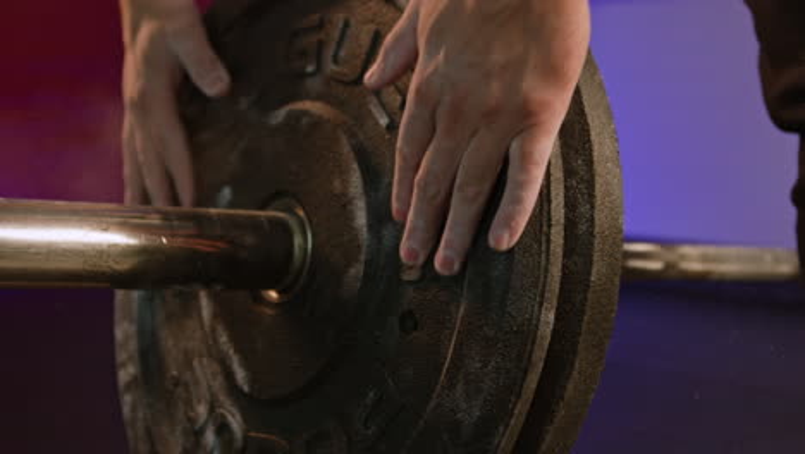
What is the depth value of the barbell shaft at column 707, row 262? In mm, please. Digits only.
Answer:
1278
